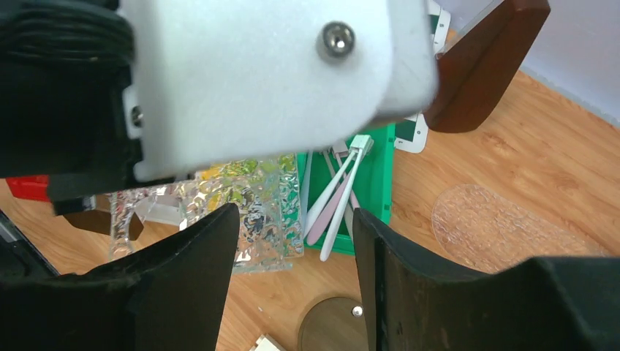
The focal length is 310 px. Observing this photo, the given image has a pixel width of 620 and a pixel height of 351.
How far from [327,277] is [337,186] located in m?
0.12

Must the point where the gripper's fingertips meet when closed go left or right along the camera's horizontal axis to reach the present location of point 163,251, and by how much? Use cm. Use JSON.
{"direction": "left", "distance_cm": 3.4}

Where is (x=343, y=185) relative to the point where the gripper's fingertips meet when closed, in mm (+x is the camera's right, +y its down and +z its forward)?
(55, -3, 265)

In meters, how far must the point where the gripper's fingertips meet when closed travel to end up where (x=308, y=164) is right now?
0.29

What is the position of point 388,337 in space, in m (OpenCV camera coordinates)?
(0.021, 0.043, 0.081)

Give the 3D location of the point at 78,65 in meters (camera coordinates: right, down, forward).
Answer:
(-0.058, -0.027, 0.079)

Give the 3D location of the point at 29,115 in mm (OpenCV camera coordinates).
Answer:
(-70, -15, 78)

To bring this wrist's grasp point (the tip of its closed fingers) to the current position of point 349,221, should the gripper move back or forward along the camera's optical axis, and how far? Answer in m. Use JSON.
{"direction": "forward", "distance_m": 0.242}

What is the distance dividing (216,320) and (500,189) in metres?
0.48

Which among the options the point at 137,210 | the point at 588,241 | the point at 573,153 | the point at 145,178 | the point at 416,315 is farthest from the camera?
the point at 573,153

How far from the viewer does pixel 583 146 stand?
49.1 centimetres

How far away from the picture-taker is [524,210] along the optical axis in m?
0.45

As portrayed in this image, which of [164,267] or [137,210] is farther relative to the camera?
[137,210]

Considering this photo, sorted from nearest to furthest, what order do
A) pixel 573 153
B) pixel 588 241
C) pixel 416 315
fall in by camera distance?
pixel 416 315, pixel 588 241, pixel 573 153

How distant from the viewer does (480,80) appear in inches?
15.65

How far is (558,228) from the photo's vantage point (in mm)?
444

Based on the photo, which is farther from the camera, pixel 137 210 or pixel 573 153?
pixel 573 153

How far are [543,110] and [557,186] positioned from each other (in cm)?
13.1

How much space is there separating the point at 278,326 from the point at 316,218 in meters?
0.15

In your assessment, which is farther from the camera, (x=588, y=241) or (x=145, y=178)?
(x=588, y=241)

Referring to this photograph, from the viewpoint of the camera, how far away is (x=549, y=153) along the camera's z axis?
1.591 feet

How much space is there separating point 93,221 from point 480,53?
0.48 meters

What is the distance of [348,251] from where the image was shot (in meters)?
0.39

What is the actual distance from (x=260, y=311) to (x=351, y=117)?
1.329 feet

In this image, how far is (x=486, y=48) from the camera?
1.198 feet

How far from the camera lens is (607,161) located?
0.48 metres

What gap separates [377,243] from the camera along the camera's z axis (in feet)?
0.31
